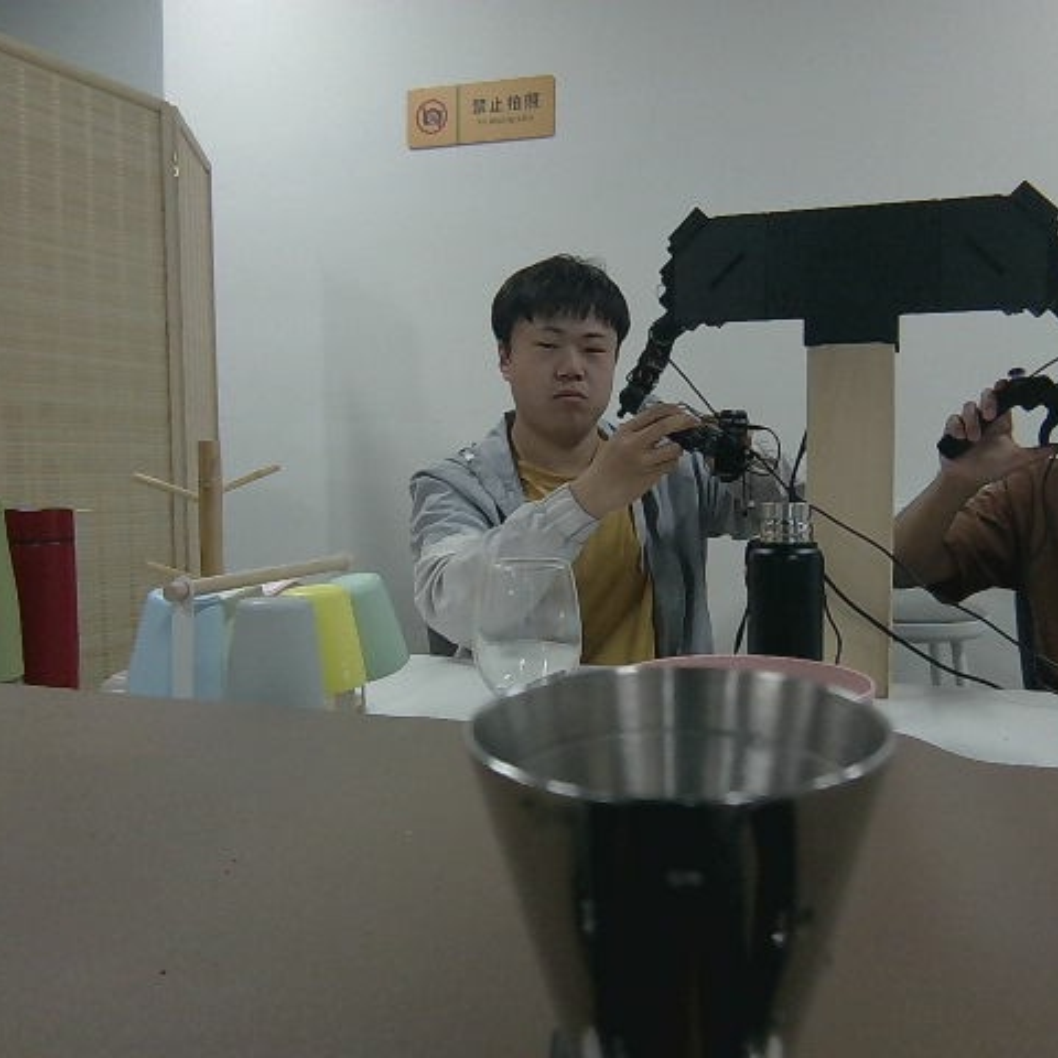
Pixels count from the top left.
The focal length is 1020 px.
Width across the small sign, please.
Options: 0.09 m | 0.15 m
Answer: 0.15 m
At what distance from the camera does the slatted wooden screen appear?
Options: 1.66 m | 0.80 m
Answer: 1.66 m
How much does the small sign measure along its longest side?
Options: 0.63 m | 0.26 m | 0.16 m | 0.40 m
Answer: 0.40 m
